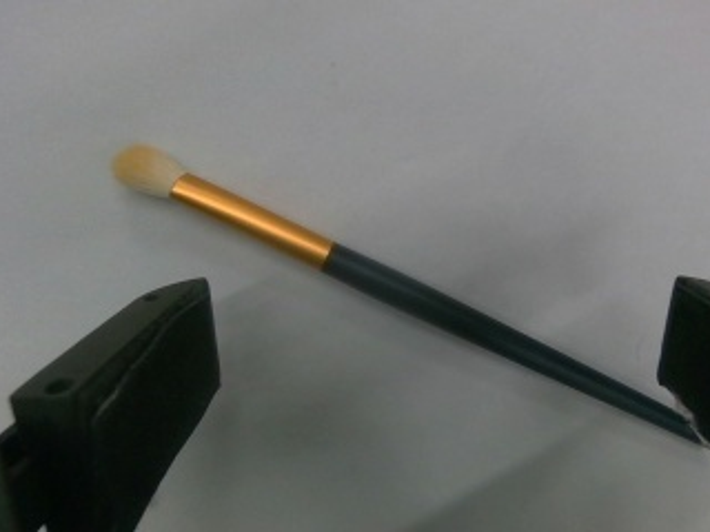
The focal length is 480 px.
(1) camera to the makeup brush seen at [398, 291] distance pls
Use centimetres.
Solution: Maybe 11 cm.
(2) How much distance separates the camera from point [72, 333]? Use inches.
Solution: I'd estimate 4 in.
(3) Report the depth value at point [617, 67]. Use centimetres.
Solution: 12 cm or so.
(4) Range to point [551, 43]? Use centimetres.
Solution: Around 12 cm.
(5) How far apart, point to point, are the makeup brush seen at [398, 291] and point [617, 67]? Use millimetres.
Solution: My estimate is 83 mm.
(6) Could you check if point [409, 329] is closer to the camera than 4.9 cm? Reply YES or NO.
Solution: NO
